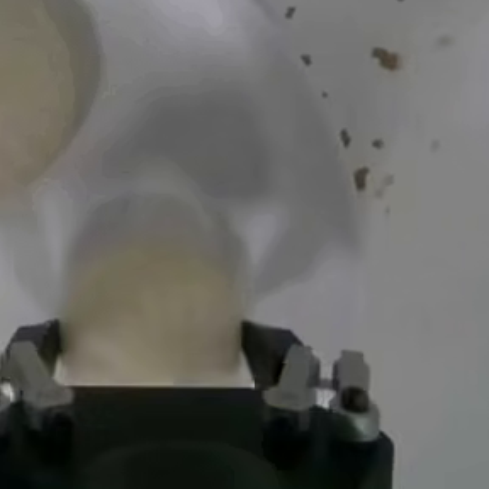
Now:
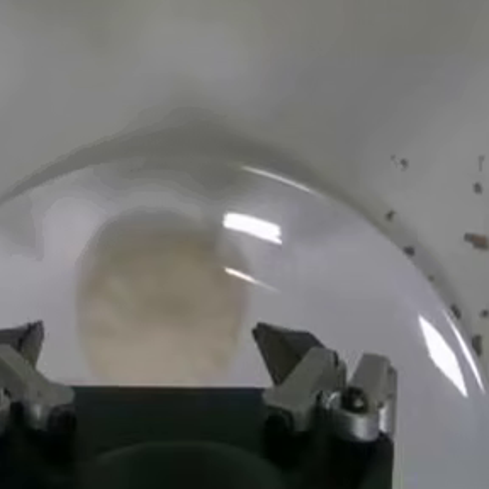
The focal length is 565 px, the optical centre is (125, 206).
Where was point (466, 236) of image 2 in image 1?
[374, 52]
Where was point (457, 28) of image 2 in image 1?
out of view
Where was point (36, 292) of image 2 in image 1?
out of view
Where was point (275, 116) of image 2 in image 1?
out of view
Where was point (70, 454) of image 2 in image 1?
on the gripper
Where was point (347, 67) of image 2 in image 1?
out of view
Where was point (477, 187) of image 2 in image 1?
out of view
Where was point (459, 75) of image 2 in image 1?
out of view
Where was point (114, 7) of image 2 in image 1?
out of view
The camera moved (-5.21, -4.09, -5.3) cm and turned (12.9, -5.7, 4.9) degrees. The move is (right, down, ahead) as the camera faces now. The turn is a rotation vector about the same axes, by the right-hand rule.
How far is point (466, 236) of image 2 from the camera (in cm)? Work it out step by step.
In image 1: (374, 52)
Lens distortion: small
With the camera's turn undone = (374, 52) rotated by (-12.9, 5.7, -4.9) degrees = (424, 156)
Shift in y = 156 − 236 = -80 px
Pixels from centre = 156 − 206 = -50 px
Depth = (focal length × move down − pixels from centre × move ahead) / shift = (565 × (-4.09) − (-50) × (-5.3)) / (-80) = (-2310.85 − 265) / (-80) = -2575.85 / (-80) = 32.2 cm
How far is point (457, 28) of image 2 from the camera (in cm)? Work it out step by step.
In image 1: out of view, so can't triangulate
Depth by eye ≈ 33.2 cm
